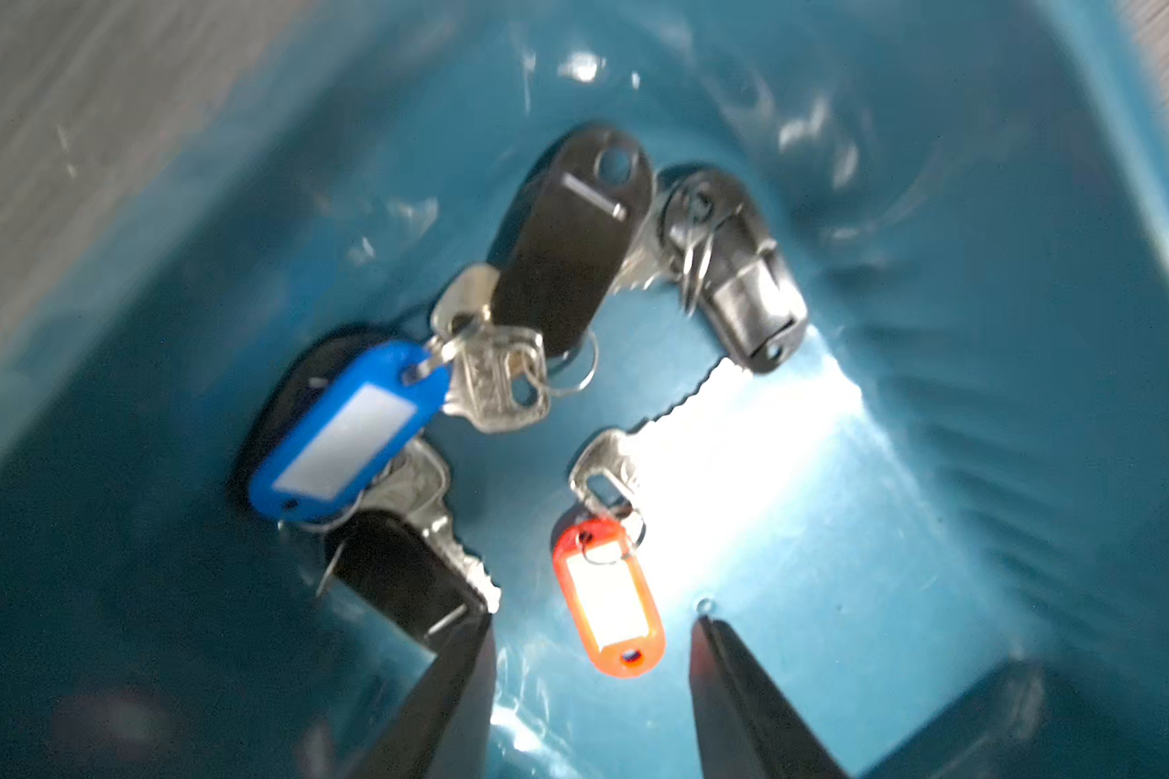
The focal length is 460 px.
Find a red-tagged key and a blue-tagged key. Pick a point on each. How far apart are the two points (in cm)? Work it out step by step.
Red-tagged key: at (609, 600), depth ≈ 12.0 cm
Blue-tagged key: at (351, 430), depth ≈ 9.4 cm
Difference across the image ≈ 7.0 cm
Depth difference = 12.0 - 9.4 = 2.6 cm
Distance = √(difference across the image² + depth difference²) = √(7.0² + 2.6²) = 7.5 cm
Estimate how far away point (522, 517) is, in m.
0.116
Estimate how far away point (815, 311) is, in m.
0.110
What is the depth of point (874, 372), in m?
0.115
